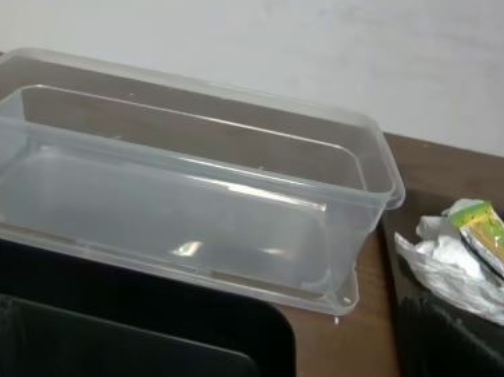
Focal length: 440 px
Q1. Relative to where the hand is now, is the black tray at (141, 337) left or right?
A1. left

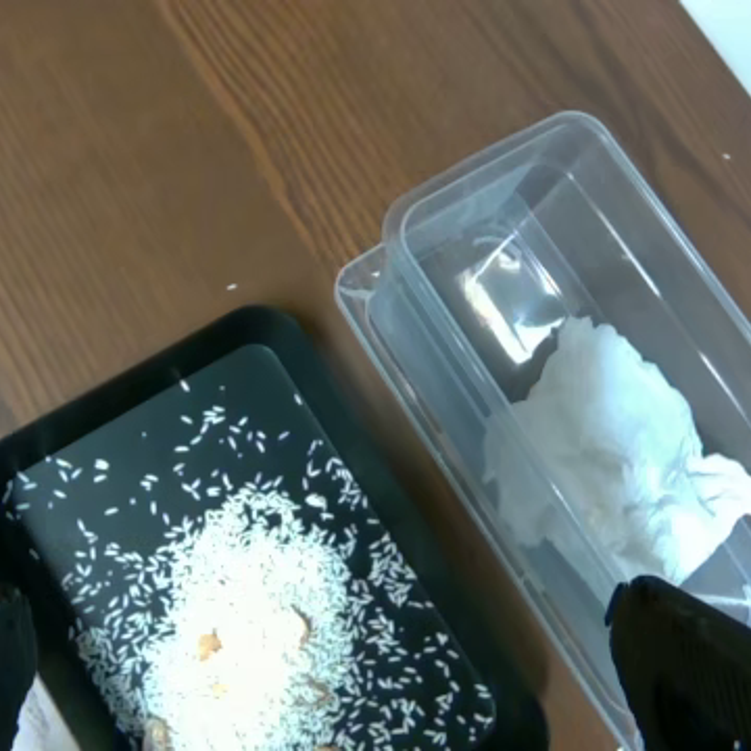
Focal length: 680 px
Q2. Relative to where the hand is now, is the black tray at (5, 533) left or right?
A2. left

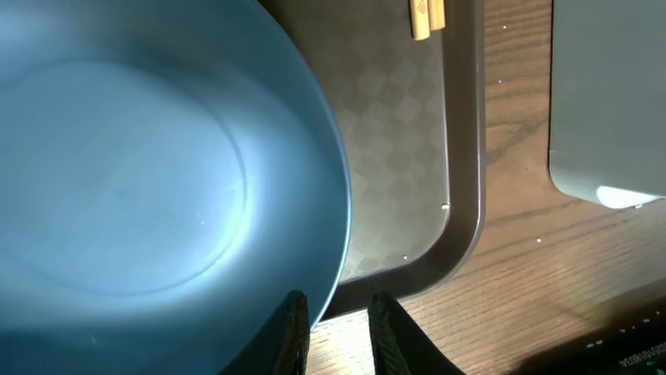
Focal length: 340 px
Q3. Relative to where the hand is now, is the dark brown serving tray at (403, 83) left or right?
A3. right

